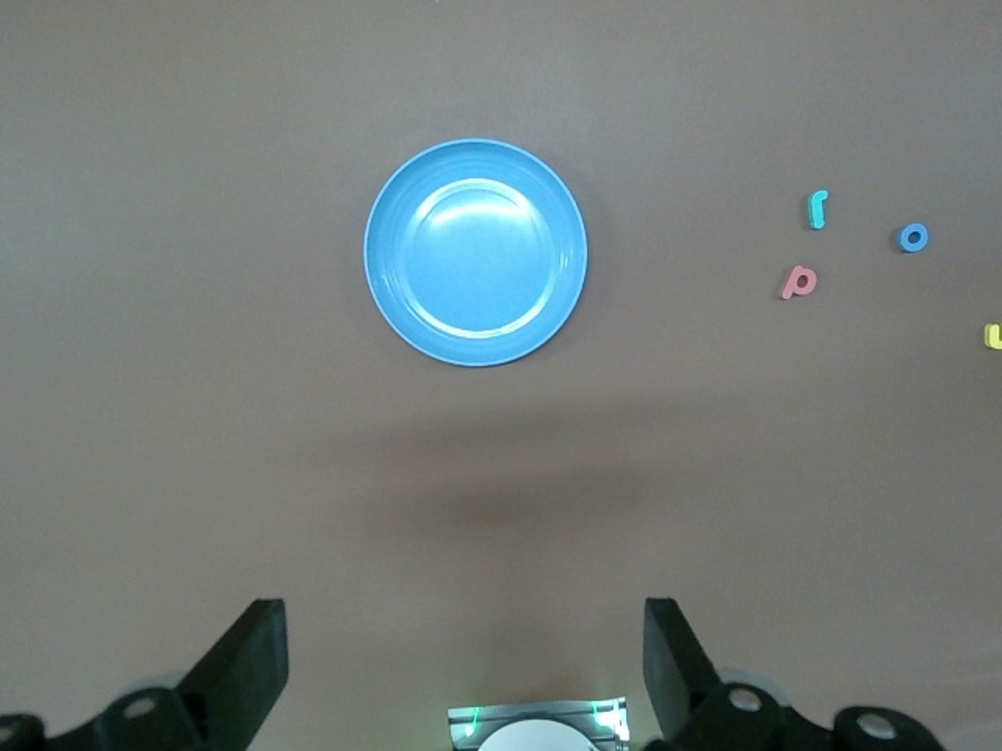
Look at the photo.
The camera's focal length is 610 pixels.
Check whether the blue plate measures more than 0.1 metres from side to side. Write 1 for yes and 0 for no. 1
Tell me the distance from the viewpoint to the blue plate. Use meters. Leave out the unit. 0.552
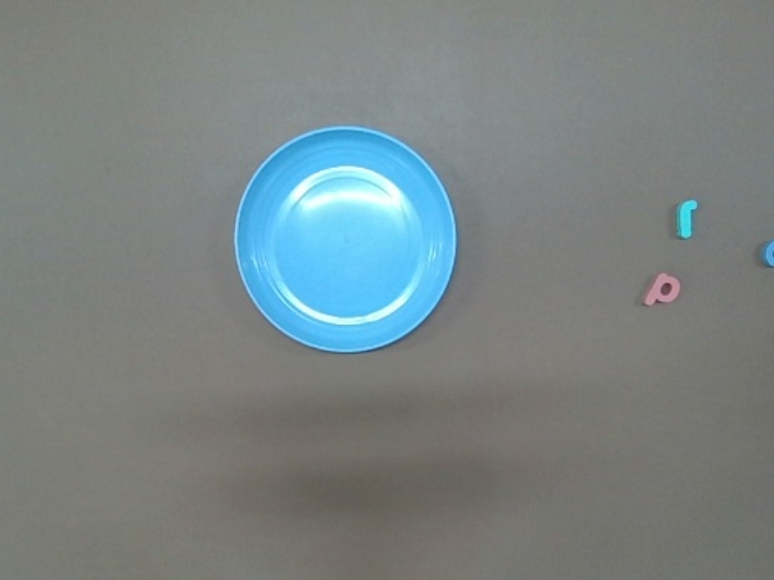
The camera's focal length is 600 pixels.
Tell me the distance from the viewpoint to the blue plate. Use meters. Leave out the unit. 0.546
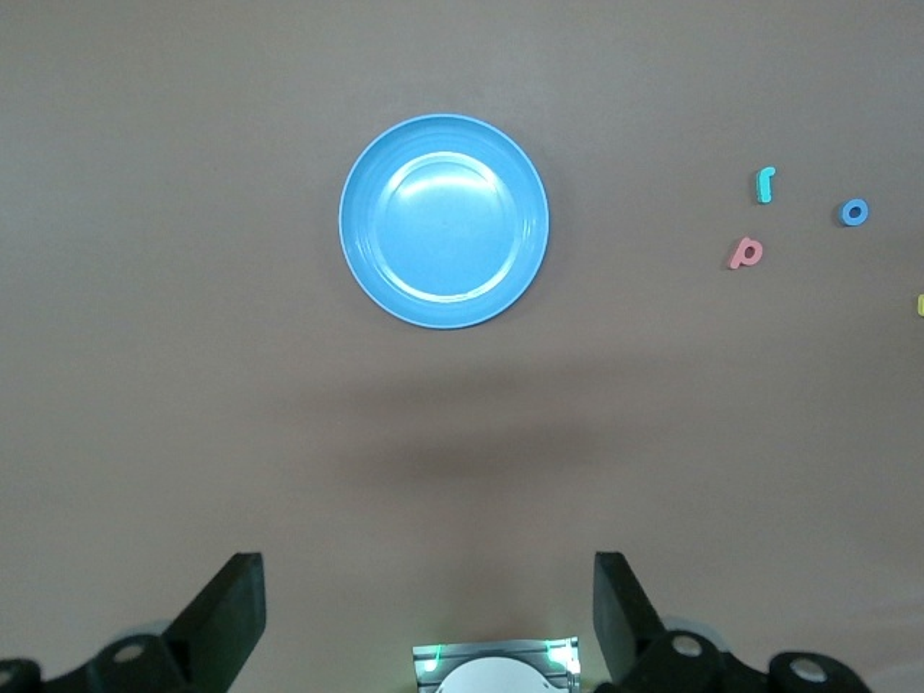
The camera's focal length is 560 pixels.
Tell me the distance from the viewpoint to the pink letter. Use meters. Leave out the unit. 0.551
